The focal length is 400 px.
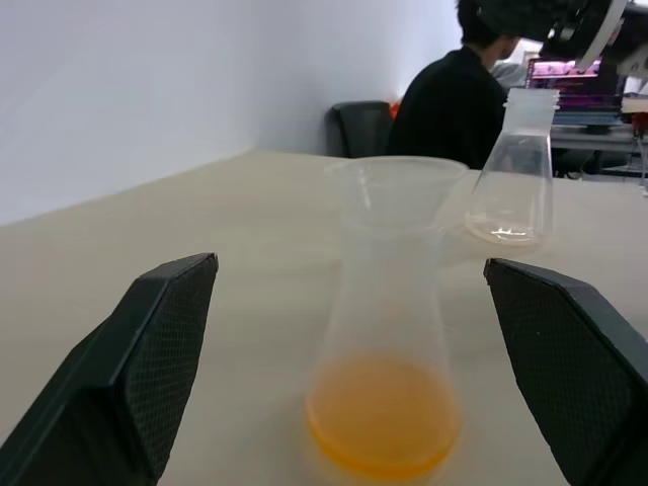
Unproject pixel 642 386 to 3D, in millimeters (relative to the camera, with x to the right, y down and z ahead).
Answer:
(45, 20, 56)

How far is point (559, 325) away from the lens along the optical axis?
7.2cm

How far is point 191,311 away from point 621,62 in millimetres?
361

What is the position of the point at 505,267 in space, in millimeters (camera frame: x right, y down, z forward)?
(42, 5, 92)

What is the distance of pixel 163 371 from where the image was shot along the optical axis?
68 mm

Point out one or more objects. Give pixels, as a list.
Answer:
- funnel (394, 184)

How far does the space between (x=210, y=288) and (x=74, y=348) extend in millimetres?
38

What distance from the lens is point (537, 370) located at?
0.08 metres

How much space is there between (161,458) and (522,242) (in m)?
0.41

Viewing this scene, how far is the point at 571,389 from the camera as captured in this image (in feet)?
0.22

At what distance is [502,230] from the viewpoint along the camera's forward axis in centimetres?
41.1

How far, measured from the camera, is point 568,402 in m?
0.07

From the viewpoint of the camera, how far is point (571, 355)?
0.07 meters

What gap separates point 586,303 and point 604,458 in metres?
0.03

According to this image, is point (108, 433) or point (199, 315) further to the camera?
point (199, 315)

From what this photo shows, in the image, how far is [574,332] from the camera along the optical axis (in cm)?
6.8

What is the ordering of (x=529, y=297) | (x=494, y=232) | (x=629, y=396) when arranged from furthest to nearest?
(x=494, y=232) > (x=529, y=297) > (x=629, y=396)
